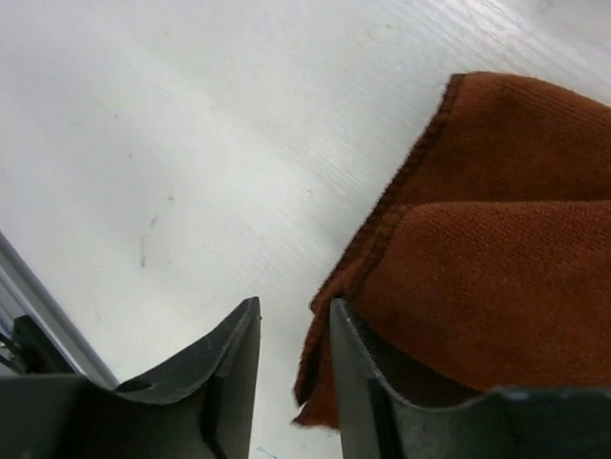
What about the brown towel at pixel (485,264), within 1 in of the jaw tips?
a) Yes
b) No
b
